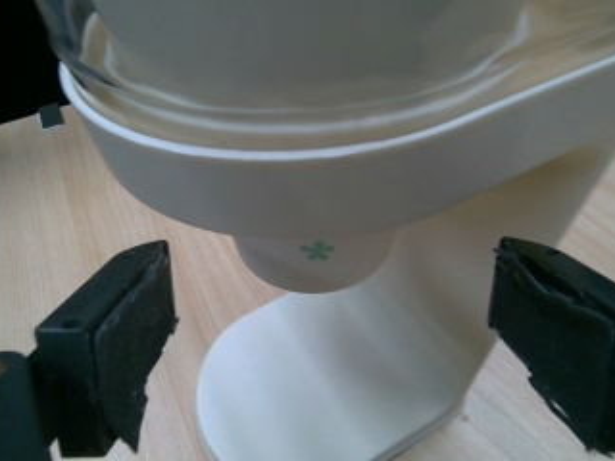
What's the spatial distance between the spot at (569, 244) and the spot at (442, 254), in m? Answer in JSON.
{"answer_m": 0.177}
What's the extra depth of the spot at (442, 254) beyond the spot at (133, 344), in m? Answer in JSON.
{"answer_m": 0.086}
Could you estimate how far the spot at (510, 256) is from the camera, in m? Answer in JSON.
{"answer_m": 0.089}
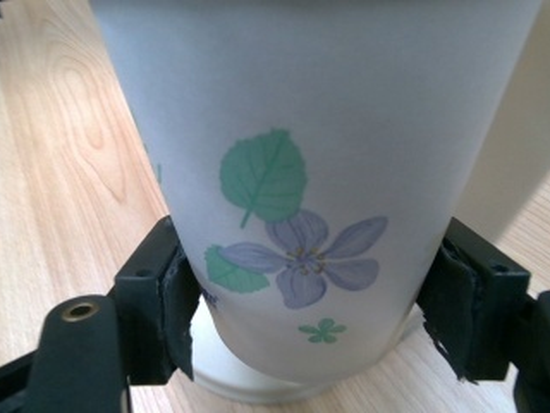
What's the spatial distance between the spot at (339, 327) and the spot at (73, 154), in m? Answer in JSON.
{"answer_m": 0.203}
Could you estimate how far the spot at (461, 33) is from the camera, in m? Answer in JSON.
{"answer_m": 0.037}
